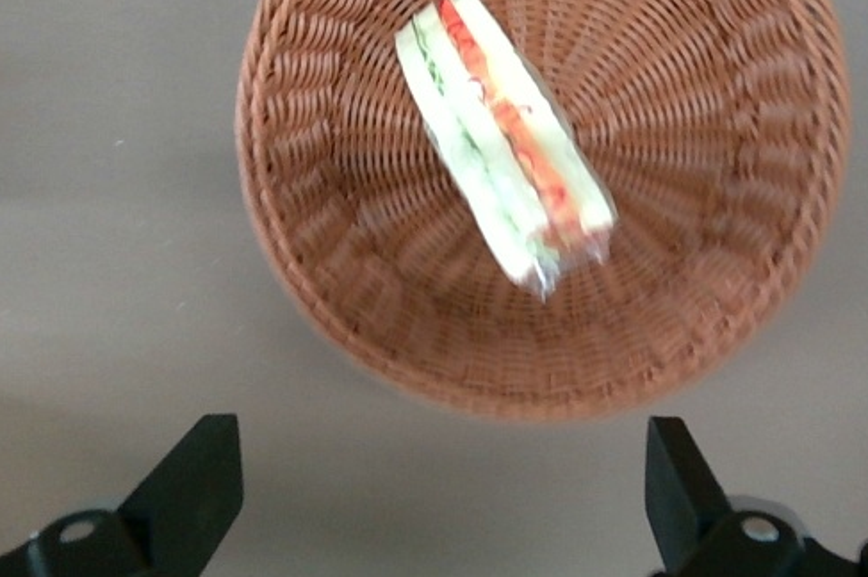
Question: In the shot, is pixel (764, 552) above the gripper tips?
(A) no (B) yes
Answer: A

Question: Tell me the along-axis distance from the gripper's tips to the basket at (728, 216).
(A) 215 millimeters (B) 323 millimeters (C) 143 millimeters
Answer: A

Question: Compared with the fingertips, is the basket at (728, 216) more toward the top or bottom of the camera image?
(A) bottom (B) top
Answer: B

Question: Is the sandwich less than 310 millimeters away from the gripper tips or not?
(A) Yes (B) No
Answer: A

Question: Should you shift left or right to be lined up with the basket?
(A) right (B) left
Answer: A

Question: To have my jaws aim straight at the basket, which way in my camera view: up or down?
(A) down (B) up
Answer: B

